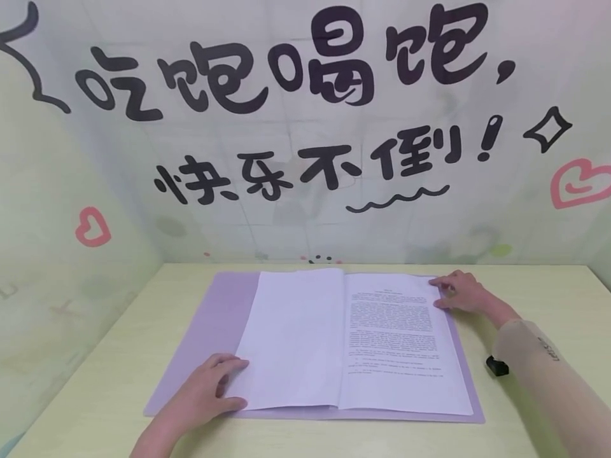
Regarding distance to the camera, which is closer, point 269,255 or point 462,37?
point 462,37

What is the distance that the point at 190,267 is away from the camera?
2.520ft

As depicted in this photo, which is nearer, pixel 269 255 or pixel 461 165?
pixel 461 165

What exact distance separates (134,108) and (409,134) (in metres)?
0.442

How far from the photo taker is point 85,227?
0.588m

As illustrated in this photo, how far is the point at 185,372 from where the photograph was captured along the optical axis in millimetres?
550

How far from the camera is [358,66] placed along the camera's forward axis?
42.2 cm

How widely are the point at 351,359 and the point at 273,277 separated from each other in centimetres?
26.0

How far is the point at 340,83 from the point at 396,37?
9.8 centimetres

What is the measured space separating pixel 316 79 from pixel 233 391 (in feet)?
1.803

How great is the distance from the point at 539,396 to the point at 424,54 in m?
0.533

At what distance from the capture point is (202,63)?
44.9 cm

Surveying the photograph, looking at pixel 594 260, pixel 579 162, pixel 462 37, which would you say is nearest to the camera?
pixel 462 37

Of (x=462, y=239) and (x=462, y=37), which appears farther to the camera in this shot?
(x=462, y=239)

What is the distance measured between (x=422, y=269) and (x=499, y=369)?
0.895ft

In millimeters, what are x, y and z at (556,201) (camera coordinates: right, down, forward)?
(481, -59, 525)

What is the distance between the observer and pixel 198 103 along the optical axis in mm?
492

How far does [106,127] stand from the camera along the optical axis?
55.6 cm

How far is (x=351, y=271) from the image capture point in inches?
26.37

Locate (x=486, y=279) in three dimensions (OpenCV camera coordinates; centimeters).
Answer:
(55.8, 17.4, 87.7)

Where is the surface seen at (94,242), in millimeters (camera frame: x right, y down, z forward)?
(-373, 26, 603)

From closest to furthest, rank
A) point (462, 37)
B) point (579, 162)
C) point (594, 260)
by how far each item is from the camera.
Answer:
1. point (462, 37)
2. point (579, 162)
3. point (594, 260)

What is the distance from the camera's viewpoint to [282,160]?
0.551 meters
